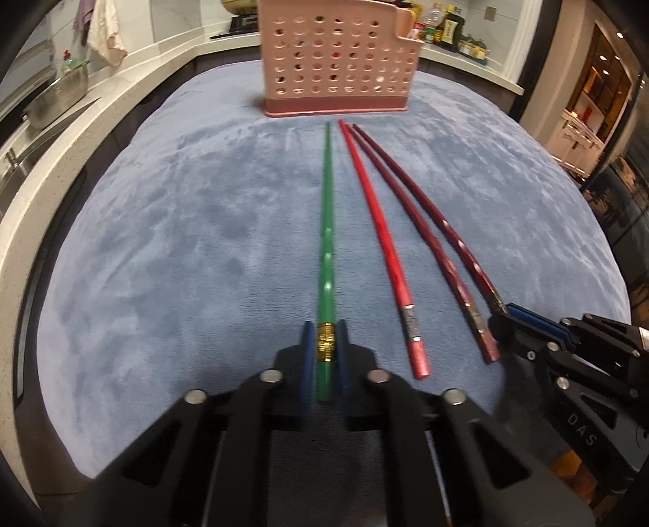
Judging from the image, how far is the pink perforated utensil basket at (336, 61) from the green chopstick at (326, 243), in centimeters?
About 20.4 cm
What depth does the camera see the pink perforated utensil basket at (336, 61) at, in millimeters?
About 197 mm
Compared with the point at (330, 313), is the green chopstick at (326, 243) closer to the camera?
No
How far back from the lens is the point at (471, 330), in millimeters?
About 126 mm
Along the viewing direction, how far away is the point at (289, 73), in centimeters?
About 20.2 cm
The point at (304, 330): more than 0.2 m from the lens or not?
No
